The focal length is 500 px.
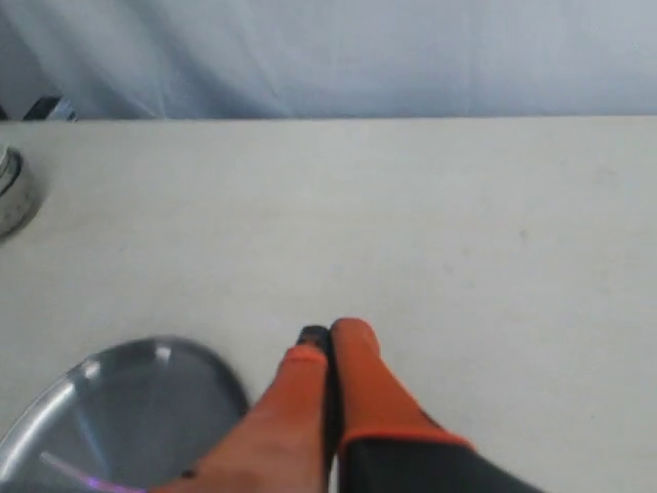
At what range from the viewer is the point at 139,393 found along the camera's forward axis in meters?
0.474

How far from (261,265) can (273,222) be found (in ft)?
0.205

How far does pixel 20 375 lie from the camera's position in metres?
0.535

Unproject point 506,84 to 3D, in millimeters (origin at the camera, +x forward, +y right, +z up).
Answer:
(611, 215, 168)

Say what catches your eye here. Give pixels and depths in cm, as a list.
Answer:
- plate (123, 406): 46.9 cm

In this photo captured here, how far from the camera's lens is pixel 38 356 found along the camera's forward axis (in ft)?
1.788

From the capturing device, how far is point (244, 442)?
71mm

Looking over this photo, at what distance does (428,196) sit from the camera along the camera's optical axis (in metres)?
0.573

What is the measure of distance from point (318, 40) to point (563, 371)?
18.35 inches

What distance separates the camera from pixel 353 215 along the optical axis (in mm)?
579

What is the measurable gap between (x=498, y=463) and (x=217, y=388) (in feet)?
0.796

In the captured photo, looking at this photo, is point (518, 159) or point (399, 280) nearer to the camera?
point (399, 280)

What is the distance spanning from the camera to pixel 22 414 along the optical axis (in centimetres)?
46.6

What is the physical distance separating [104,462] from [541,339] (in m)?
0.392

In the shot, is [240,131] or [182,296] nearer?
[182,296]

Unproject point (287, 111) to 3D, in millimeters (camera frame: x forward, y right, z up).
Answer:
(753, -58, 169)

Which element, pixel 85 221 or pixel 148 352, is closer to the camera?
pixel 148 352

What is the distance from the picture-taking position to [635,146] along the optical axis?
1.824 ft
